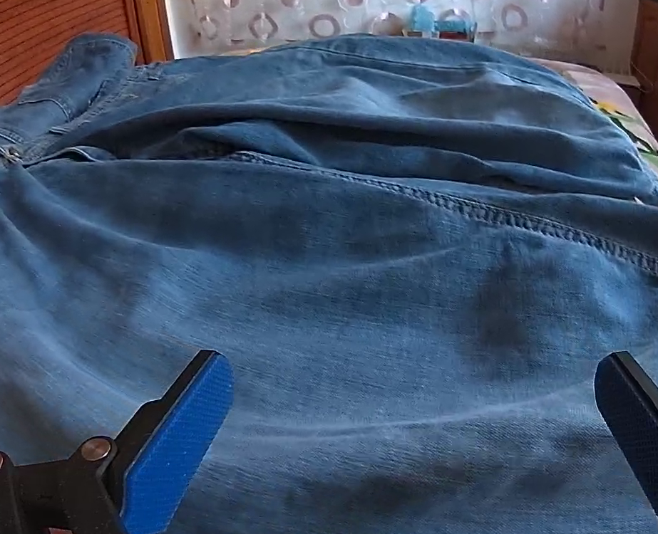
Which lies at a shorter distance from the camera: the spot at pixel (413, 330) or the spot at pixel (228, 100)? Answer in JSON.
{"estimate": "spot at pixel (413, 330)"}

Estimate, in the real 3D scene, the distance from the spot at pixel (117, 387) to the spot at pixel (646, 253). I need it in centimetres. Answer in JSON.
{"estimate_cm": 23.5}

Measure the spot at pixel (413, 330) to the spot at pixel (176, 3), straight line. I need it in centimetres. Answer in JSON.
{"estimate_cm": 231.1}

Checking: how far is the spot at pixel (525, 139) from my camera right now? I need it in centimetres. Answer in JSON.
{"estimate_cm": 23.9}

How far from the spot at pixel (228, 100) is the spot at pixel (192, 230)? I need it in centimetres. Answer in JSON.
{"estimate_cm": 15.2}

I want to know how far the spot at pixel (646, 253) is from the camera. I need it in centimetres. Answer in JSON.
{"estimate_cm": 16.7}

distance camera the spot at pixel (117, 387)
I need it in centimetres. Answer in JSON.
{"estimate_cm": 15.4}

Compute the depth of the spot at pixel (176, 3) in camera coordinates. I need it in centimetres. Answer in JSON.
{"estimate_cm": 186.7}

